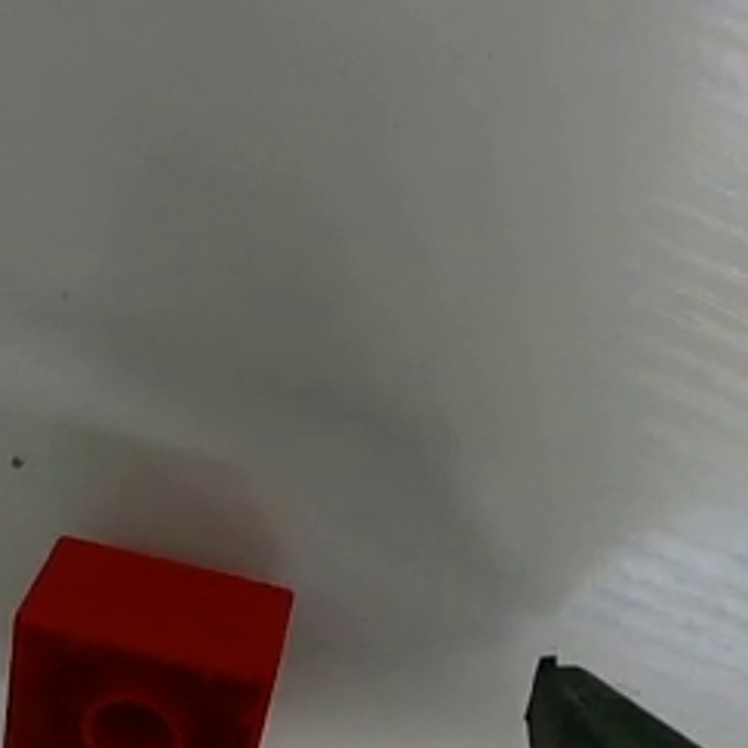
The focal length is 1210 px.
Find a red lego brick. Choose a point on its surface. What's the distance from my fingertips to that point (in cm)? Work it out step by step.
Where the fingertips would meet: pixel (252, 687), depth ≈ 14.9 cm
Red lego brick: pixel (149, 657), depth ≈ 14.3 cm
Ahead = object depth − fingertip depth = 14.3 − 14.9 = -0.6 cm
Right of the fingertips ≈ -1.2 cm
Down from the fingertips ≈ -0.4 cm
Distance = √(ahead² + right² + down²) = √((-0.6)² + (-1.2)² + (-0.4)²) = 1.4 cm
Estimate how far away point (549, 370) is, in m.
0.141
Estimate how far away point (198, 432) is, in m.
0.152
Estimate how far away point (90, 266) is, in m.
0.142
